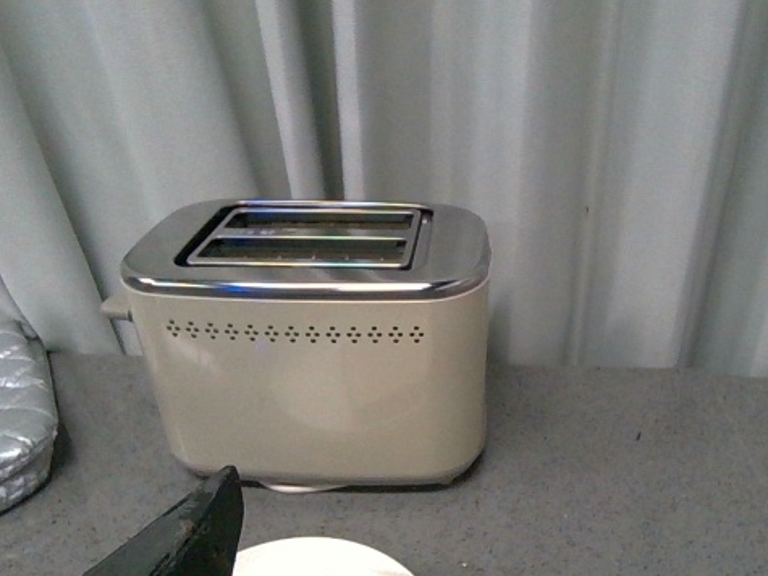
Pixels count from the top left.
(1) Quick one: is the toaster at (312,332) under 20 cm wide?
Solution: Nope.
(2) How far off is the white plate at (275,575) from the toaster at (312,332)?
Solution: 16.4 cm.
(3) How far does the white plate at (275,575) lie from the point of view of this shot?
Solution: 42.6 cm.
